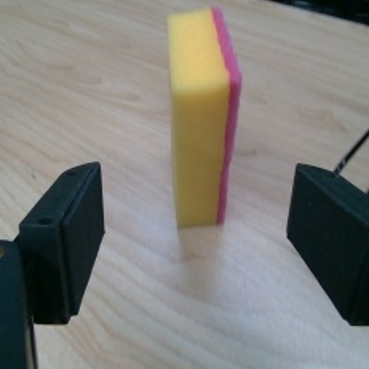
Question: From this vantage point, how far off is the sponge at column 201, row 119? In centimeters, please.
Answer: around 15.4 centimeters

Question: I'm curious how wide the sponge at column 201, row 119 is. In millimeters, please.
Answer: around 29 millimeters

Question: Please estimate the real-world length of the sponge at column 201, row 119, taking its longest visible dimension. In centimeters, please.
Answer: around 12.4 centimeters

